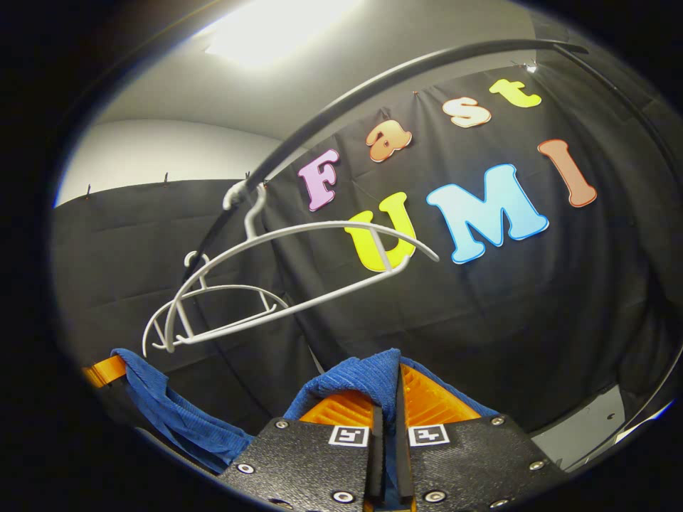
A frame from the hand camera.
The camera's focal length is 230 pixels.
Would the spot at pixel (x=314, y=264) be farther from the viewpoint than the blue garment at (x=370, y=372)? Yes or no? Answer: yes
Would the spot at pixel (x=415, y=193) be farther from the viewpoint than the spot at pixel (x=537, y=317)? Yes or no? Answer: yes
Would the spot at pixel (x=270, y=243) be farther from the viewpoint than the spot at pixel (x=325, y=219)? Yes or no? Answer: yes
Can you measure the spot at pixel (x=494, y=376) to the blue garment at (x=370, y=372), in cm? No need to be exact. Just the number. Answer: 77
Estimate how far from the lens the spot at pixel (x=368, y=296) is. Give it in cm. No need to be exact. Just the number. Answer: 84
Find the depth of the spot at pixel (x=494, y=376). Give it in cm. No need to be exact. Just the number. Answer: 55
